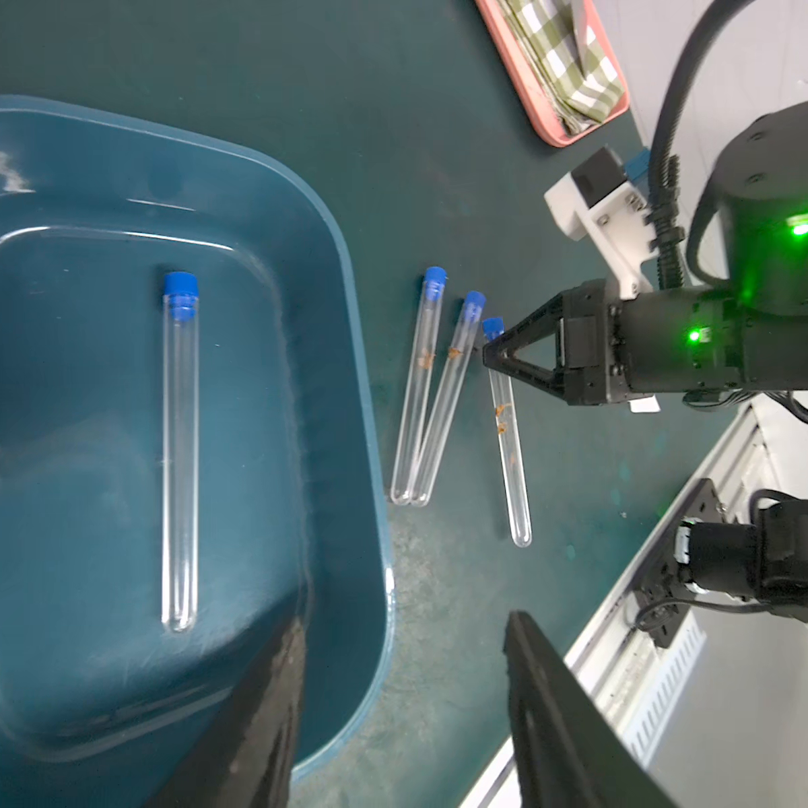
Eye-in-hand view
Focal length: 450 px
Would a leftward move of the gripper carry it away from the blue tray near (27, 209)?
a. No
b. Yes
a
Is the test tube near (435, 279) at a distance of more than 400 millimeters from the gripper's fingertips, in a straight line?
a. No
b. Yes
a
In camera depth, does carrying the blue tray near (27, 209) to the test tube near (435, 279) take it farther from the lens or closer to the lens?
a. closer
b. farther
b
